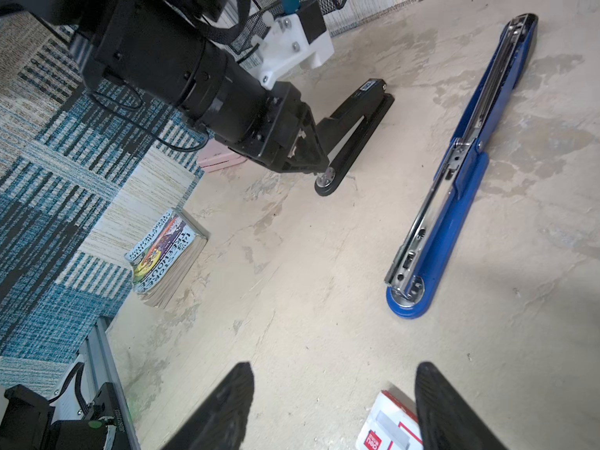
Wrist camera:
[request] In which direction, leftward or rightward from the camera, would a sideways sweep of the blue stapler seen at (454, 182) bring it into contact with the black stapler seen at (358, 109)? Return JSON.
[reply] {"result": "leftward"}
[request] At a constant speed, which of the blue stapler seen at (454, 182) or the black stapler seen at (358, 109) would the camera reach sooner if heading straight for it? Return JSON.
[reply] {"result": "the blue stapler"}
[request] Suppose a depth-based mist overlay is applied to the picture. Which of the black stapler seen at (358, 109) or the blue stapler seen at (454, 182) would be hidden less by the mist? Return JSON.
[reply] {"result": "the blue stapler"}
